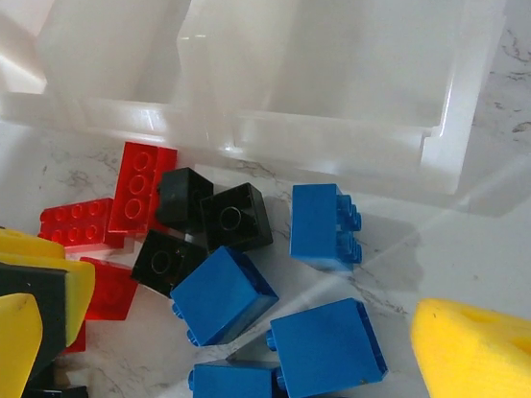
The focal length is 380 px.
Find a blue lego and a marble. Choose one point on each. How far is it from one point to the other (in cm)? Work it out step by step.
Blue lego: at (225, 294), depth: about 18.2 cm
Marble: at (459, 246), depth: about 17.3 cm
Offset across the image: about 11.1 cm
Depth offset = 18.2 - 17.3 = 0.9 cm
Straight-line distance = sqrt(offset across the image^2 + depth offset^2) = sqrt(11.1^2 + 0.9^2) = 11.1 cm
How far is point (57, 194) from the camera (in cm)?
30.8
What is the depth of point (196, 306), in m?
0.187
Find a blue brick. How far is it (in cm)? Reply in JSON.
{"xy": [218, 379], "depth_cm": 16.9}
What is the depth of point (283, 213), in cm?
21.6
